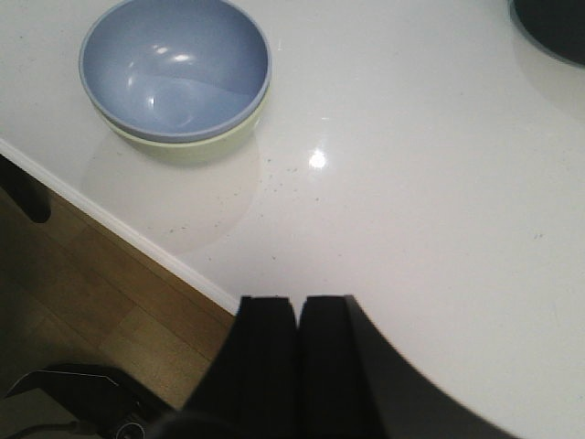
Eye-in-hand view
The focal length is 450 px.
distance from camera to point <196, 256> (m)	0.329
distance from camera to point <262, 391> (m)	0.077
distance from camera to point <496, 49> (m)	0.442
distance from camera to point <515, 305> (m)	0.325
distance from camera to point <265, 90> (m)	0.320
